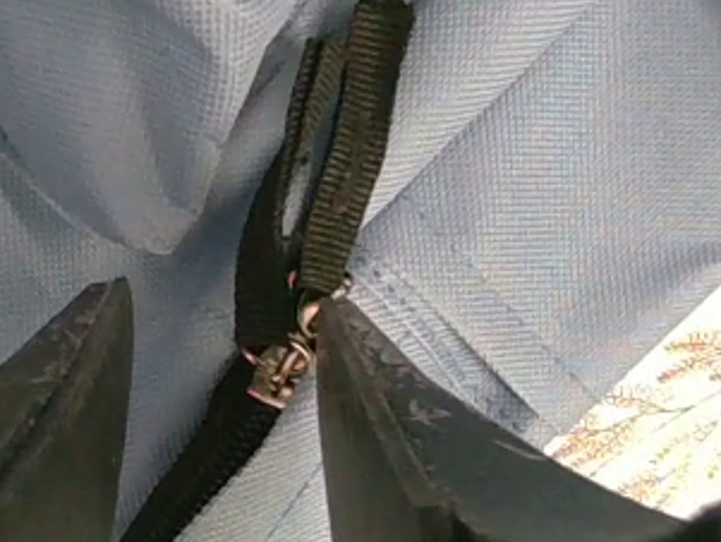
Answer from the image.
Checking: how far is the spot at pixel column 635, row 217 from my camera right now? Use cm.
18.2 cm, roughly.
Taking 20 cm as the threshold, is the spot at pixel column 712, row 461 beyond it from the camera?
yes
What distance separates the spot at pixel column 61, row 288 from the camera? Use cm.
Somewhere near 16.6 cm.
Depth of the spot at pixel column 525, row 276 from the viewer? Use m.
The camera is 0.179 m from the spot at pixel column 525, row 276.
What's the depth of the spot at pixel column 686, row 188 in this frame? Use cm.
About 18.2 cm.
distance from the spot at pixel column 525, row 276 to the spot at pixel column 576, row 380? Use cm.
approx 2.1 cm
